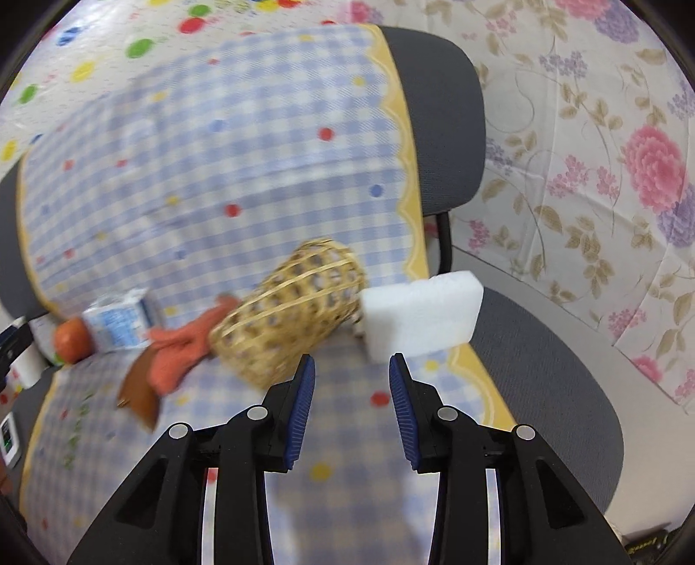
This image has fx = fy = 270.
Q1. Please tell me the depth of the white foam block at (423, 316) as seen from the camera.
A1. 8.3 inches

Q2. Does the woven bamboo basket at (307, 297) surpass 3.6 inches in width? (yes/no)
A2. no

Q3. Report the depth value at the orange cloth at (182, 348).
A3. 8.0 inches

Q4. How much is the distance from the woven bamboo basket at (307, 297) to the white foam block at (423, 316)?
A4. 3.7 inches

